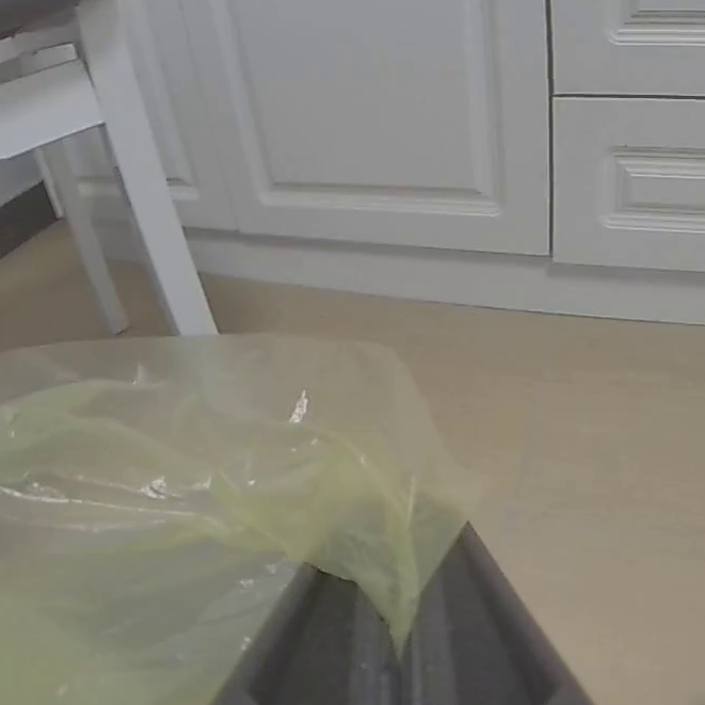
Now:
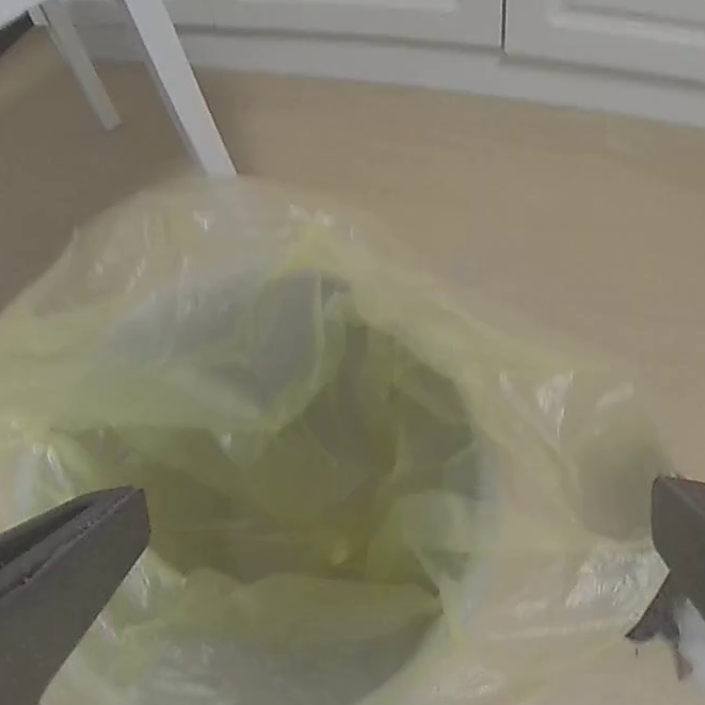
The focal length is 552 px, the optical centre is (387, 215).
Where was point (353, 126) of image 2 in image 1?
[383, 347]
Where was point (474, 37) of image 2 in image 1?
[518, 246]
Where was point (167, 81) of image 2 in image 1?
[166, 272]
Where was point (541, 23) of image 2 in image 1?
[592, 227]
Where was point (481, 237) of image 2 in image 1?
[537, 476]
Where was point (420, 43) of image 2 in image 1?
[459, 255]
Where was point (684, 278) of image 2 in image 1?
out of view
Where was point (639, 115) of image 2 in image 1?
out of view
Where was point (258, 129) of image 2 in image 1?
[277, 346]
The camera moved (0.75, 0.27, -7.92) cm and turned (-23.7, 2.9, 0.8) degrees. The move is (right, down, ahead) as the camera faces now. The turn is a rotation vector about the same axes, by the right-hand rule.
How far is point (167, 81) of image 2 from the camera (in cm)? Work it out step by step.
Same point in image 1: (166, 272)
Lens distortion: too large to triangulate
Depth ≈ 39.8 cm
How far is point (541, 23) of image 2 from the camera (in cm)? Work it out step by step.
Same point in image 1: (592, 227)
Lens distortion: too large to triangulate
Depth ≈ 59.2 cm
